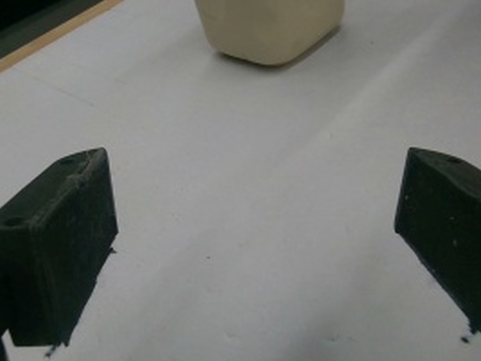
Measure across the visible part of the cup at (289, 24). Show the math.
Actual size ≈ 9.4 cm
Edges: (201, 24), (340, 24)
Apparent size = 340 − 201 = 139 px
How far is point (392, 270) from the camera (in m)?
0.145
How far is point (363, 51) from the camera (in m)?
0.250
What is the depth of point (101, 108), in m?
0.273
